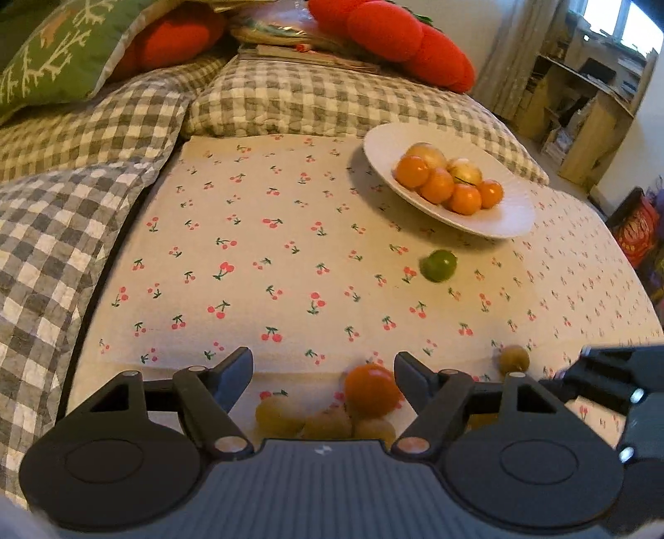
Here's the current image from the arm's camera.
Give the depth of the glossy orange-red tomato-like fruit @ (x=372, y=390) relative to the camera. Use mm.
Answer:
171
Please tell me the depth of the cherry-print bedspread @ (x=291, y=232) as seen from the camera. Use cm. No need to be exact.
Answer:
27
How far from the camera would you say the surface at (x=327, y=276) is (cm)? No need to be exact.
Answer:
25
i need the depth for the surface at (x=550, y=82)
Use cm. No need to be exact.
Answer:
145
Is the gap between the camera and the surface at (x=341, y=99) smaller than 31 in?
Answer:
yes
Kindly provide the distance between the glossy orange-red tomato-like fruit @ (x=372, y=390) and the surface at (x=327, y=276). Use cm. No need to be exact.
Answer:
10
